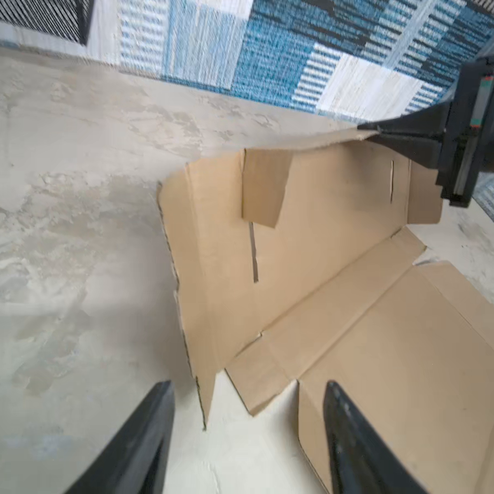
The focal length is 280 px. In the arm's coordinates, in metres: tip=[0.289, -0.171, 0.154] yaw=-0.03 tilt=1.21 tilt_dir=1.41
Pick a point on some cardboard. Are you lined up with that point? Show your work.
Cardboard: at (306, 297)
Going straight down, the gripper lands at: (175, 450)
Gap right in the image ≈ 0.122 m
Gap up in the image ≈ 0.132 m
Image right, in the arm's axes = (cos(yaw), sin(yaw)) = (cos(-0.03), sin(-0.03)) = (1.000, -0.030)
Image up, in the arm's axes = (-sin(yaw), cos(yaw)) = (0.030, 1.000)
Move = gap right × image right + gap up × image up = 0.122 × (1.000, -0.030) + 0.132 × (0.030, 1.000) = (0.126, 0.128) m
Goal = tip + move = (0.289, -0.171) + (0.126, 0.128) = (0.415, -0.043) m
Distance to move = √(0.126² + 0.128²) = 0.180 m
Lined up (within 0.02 m)? 0.180 ≥ 0.02, so no
